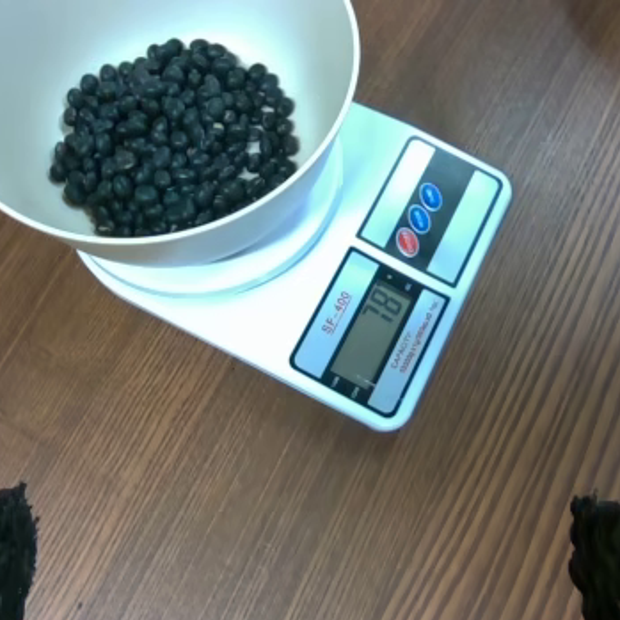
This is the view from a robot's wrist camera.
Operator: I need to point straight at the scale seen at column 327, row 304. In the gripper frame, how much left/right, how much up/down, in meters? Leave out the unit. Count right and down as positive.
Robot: 0.006, 0.043
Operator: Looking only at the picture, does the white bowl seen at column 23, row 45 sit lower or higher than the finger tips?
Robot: higher
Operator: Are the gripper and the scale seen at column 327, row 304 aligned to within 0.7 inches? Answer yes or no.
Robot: no
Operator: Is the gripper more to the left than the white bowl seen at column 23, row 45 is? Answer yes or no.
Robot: no
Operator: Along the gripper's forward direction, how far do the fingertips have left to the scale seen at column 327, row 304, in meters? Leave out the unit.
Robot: 0.183
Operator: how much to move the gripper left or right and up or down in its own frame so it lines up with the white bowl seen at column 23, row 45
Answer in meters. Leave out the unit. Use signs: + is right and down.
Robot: -0.132, -0.071
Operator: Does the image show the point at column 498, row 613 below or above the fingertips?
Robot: below
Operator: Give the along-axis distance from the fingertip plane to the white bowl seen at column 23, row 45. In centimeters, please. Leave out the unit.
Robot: 21.7
